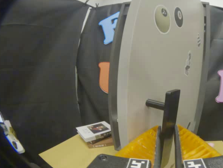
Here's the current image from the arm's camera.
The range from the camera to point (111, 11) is 1133 mm.
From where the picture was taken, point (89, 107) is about 1263 mm away.
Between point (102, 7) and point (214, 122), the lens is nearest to point (214, 122).
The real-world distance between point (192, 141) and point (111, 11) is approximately 1414 mm.
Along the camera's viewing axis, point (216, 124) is 576 mm out.
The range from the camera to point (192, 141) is 85 mm.
